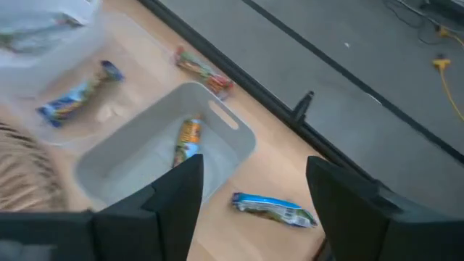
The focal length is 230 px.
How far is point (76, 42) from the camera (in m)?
0.364
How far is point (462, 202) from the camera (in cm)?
141.0
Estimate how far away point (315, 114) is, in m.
1.481
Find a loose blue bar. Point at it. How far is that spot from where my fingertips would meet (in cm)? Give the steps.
Where the fingertips would meet: pixel (254, 169), depth: about 10.9 cm
Loose blue bar: pixel (274, 207), depth: about 33.1 cm
Ahead = object depth - fingertip depth = 33.1 - 10.9 = 22.2 cm
Right of the fingertips: about 5.0 cm
Down from the fingertips: about 9.3 cm
Total distance = sqrt(ahead^2 + right^2 + down^2) = sqrt(22.2^2 + 5.0^2 + 9.3^2) = 24.6 cm
